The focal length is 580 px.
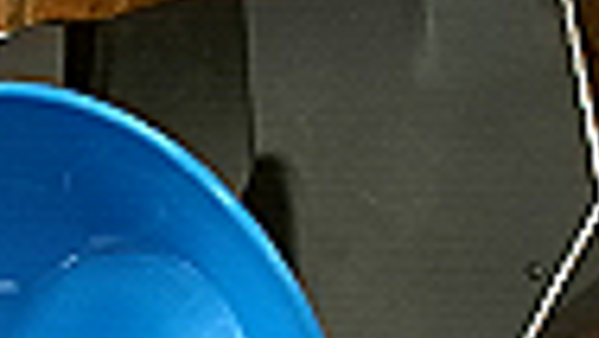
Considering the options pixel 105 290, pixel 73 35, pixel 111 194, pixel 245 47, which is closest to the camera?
pixel 111 194

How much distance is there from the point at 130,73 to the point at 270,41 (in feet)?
0.604

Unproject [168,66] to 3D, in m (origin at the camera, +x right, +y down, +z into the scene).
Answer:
(-0.129, -0.100, 0.564)

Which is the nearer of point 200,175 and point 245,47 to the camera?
point 200,175

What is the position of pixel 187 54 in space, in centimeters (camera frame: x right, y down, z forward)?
(-10.9, -11.1, 55.9)

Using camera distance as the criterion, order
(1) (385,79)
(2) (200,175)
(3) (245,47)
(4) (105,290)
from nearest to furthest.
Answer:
(2) (200,175) → (4) (105,290) → (1) (385,79) → (3) (245,47)

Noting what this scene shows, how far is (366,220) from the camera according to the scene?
0.413m

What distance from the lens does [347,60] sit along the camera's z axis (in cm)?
44.7

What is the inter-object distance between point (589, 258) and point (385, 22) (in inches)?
8.31

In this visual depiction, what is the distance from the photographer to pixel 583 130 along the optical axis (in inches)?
14.96

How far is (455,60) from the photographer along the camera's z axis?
41.9 cm

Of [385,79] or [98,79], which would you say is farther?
[98,79]

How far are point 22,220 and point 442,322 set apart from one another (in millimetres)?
296

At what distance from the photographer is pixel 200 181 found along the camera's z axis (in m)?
0.116

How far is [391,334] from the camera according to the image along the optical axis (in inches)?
15.32

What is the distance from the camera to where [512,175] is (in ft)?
1.280

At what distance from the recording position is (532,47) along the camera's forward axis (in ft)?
1.322

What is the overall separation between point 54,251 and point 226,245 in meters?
0.066

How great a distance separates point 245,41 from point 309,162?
0.506 feet

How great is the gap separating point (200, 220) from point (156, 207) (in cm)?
1.5

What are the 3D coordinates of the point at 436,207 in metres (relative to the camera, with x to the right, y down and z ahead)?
(0.091, 0.026, 0.400)

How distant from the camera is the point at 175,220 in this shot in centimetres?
13.9

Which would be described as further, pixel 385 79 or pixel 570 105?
pixel 385 79
